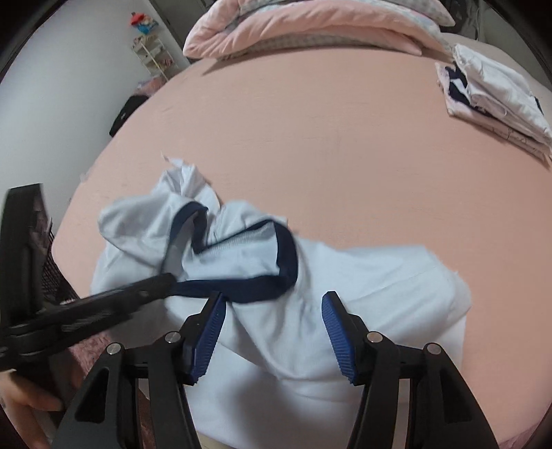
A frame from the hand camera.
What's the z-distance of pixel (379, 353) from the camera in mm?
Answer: 65 mm
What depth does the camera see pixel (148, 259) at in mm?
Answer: 186 mm
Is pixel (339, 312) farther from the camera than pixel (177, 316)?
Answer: no
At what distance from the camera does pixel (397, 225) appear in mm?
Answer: 164 mm
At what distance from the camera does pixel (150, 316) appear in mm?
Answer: 178 mm
